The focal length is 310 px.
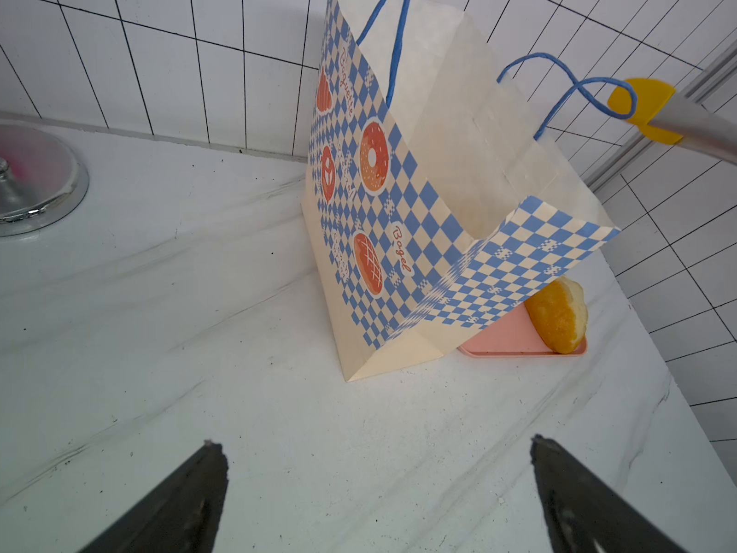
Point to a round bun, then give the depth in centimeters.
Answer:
(556,315), 46.3 centimeters

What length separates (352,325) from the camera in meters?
0.309

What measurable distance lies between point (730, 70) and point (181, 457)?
1.033 metres

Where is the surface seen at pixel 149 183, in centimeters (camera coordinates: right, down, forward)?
(-30.0, -11.9, 42.5)

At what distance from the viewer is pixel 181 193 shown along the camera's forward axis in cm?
43.3

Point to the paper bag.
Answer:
[439, 192]

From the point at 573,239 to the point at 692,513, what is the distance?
1.873ft

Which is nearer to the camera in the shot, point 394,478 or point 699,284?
point 394,478

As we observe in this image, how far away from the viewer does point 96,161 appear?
414 millimetres

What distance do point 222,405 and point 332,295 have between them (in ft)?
0.526

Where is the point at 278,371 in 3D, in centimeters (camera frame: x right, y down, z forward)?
(-10.5, 10.5, 36.3)

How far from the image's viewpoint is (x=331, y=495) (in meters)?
0.324

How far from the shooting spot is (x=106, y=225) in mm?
379

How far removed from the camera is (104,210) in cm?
38.6

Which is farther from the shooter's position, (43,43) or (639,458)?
(639,458)

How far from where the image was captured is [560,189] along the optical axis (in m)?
0.231

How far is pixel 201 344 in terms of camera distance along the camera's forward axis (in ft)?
1.148

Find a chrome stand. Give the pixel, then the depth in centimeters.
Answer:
[9,192], 34.4 centimeters

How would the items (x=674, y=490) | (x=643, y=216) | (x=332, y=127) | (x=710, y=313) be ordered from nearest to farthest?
(x=332, y=127) < (x=674, y=490) < (x=710, y=313) < (x=643, y=216)

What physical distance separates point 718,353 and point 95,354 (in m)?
0.951
